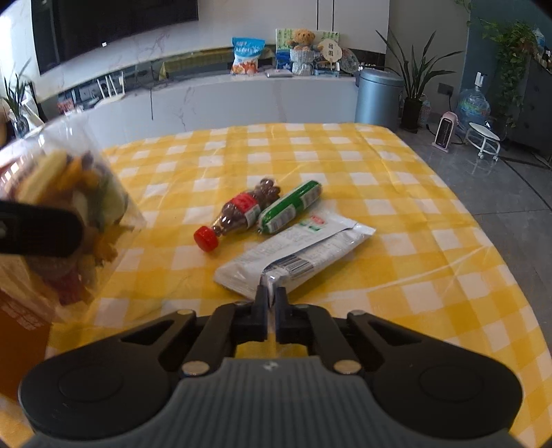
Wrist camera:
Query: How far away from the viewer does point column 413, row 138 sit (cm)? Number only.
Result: 137.4
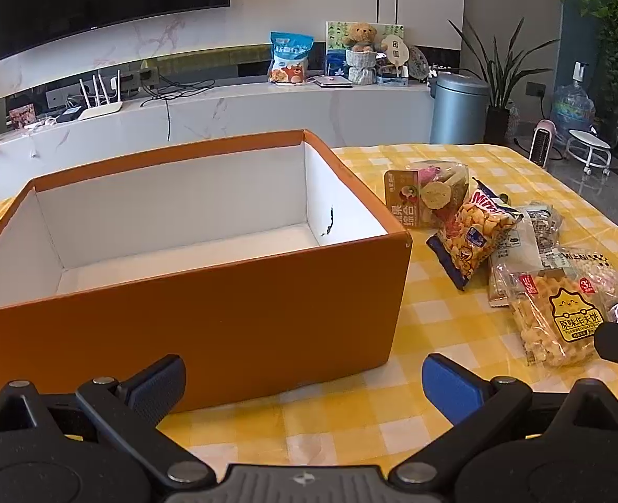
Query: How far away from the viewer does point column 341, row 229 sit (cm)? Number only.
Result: 32.3
